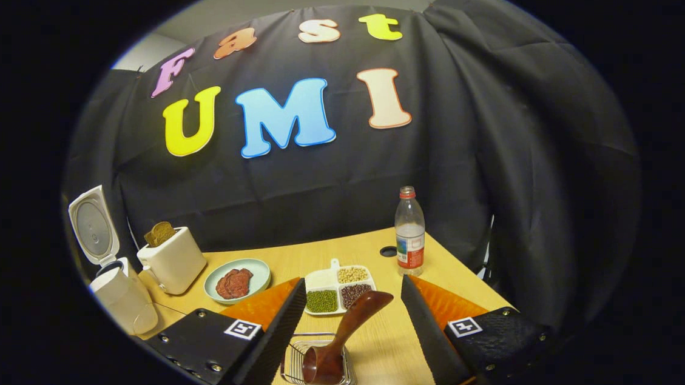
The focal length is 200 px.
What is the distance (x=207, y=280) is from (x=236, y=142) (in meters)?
0.547

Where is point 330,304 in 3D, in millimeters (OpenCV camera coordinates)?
(-25, 238, 313)

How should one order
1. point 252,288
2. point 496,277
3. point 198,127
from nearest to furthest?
point 252,288
point 496,277
point 198,127

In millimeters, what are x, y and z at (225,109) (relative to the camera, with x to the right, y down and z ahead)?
(-470, -375, 607)

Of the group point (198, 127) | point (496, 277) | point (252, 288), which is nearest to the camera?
point (252, 288)

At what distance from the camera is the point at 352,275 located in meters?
0.393

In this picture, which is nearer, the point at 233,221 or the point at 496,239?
the point at 496,239

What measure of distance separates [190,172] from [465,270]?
1000mm

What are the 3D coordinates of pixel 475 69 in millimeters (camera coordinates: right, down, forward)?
(494, -545, 464)

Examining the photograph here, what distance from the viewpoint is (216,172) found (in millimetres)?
650

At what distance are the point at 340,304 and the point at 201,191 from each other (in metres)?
0.719

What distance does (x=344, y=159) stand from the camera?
68.0 cm

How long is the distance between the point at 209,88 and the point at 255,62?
0.237m

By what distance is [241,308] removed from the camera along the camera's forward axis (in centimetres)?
8.4

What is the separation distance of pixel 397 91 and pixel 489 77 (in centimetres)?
38.4

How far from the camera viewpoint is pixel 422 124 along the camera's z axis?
0.656 meters

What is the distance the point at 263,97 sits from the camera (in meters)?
0.619

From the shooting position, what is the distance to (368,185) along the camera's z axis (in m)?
0.700

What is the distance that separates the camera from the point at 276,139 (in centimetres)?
65.4

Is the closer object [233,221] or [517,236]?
[517,236]

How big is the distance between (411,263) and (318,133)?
55.2cm

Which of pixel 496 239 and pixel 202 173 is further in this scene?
pixel 202 173

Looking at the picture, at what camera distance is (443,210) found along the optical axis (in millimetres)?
661
